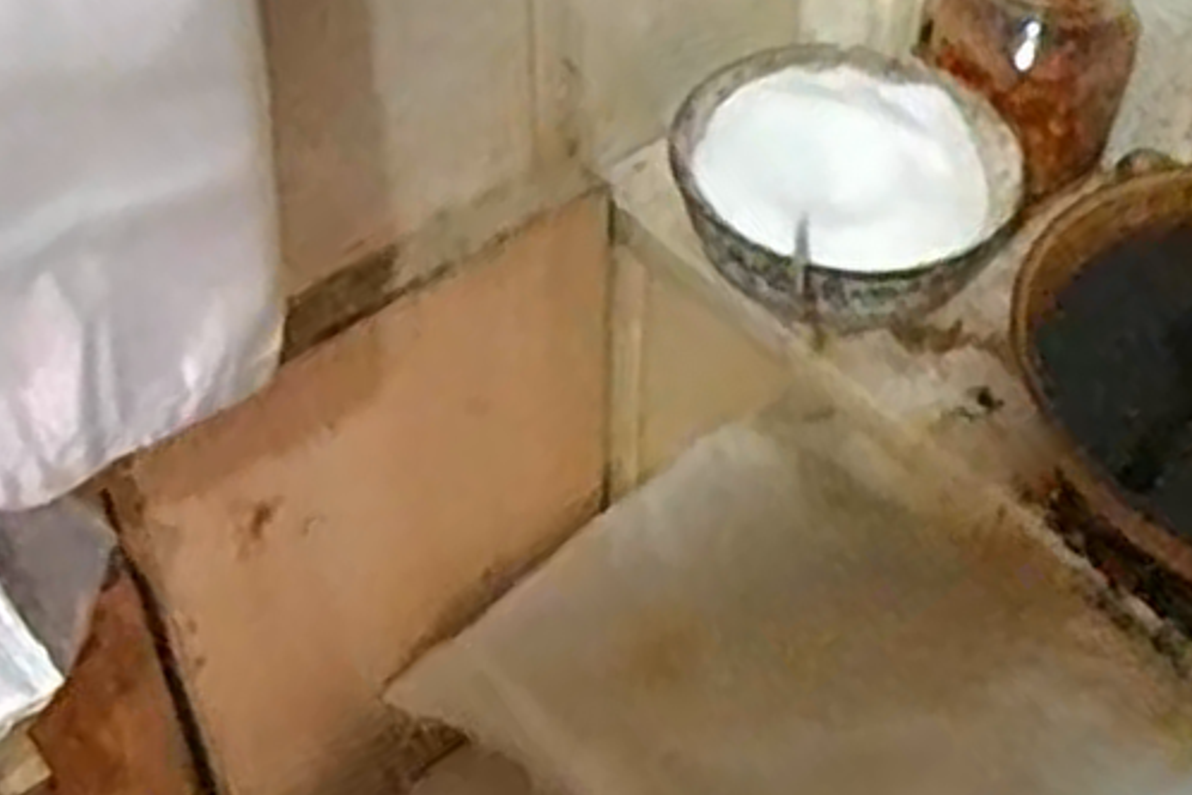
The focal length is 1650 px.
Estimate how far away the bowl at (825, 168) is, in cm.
68.9
